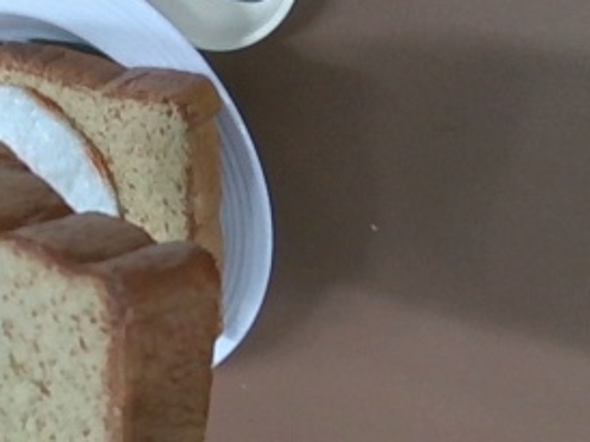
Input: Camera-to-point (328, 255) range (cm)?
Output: 35.8 cm
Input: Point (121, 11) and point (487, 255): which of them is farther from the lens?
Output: point (487, 255)
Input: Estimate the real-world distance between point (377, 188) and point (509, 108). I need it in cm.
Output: 5.8 cm
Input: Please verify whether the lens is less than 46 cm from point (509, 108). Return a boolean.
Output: true
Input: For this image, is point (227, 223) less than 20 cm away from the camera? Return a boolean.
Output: false
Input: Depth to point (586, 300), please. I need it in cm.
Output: 33.5 cm
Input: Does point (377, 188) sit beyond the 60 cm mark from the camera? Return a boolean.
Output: false
